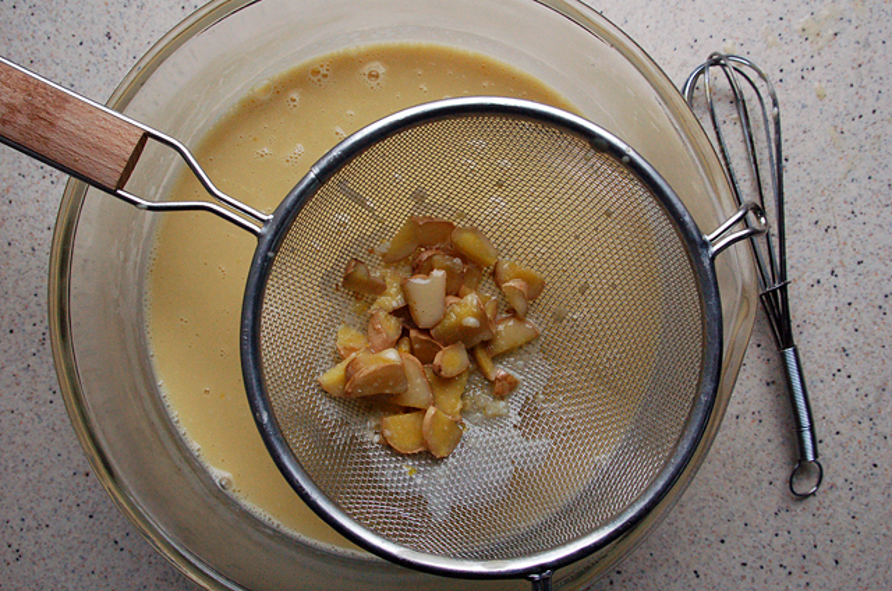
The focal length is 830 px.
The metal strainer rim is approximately seven inches in width.
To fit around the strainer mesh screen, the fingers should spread seven inches.
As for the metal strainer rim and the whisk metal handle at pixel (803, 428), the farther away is the whisk metal handle.
